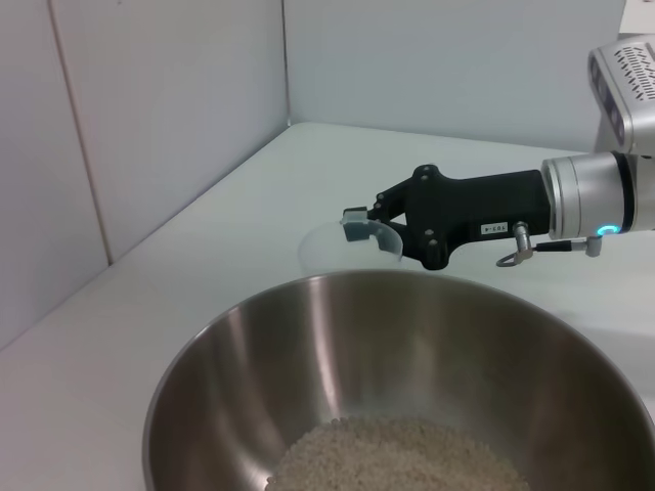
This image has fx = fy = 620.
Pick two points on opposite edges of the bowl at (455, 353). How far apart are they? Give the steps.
Actual span ≈ 20.0 cm
Edges: (161, 381), (625, 381)
Span in the image = 625 - 161 = 464 px
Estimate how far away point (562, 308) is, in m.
0.483
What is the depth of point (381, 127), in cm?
82.4
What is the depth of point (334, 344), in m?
0.365
